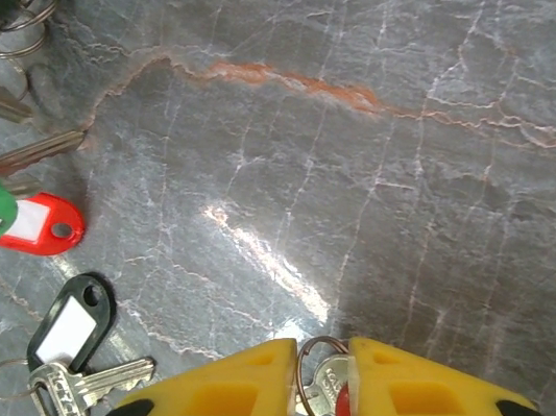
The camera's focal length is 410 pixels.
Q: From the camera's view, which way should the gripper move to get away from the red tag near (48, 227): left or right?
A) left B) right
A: B
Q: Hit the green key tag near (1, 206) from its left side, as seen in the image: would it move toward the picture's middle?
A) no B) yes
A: B
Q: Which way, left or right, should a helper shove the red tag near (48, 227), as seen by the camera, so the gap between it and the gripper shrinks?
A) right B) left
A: A
